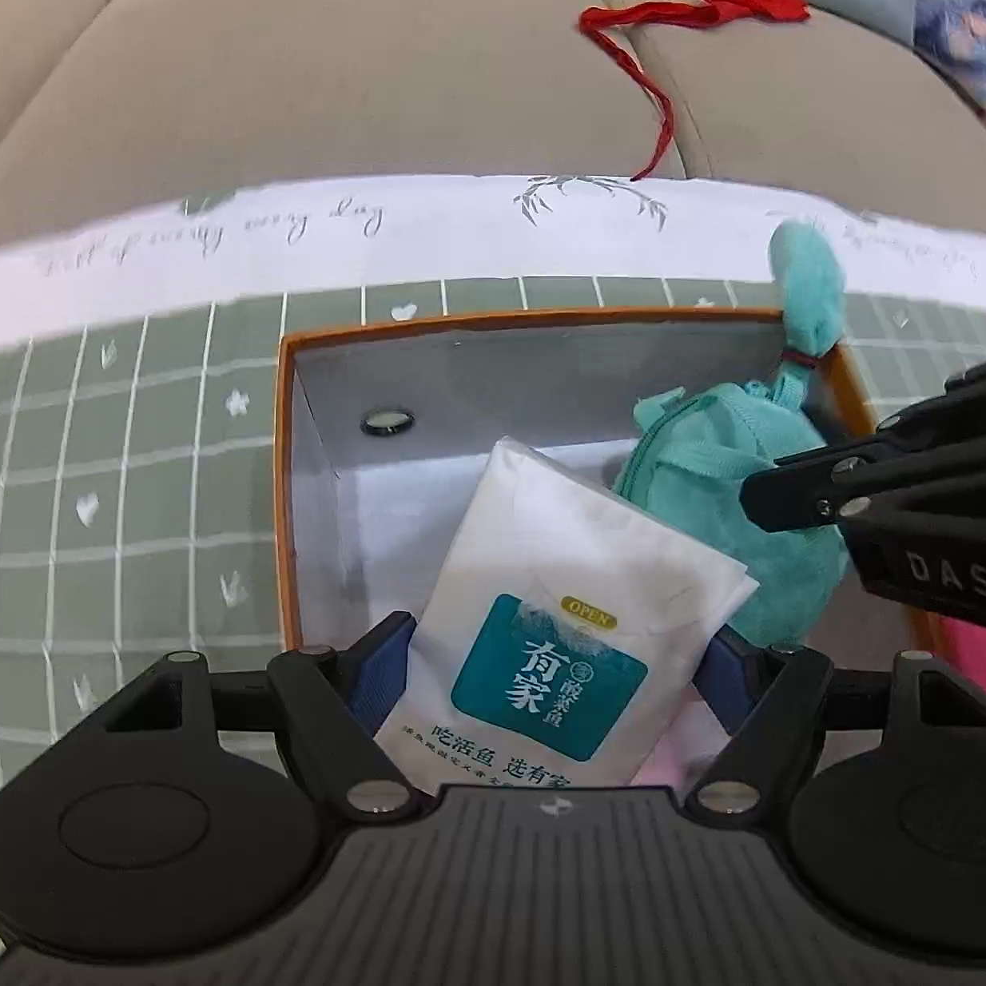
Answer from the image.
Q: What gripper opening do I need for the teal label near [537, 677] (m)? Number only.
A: 0.035
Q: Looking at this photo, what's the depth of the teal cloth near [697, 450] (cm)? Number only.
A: 18.0
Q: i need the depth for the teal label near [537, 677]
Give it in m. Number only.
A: 0.121
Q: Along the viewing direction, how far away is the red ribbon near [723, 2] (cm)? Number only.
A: 52.3
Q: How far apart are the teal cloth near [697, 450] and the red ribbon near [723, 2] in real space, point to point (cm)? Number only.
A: 67.6
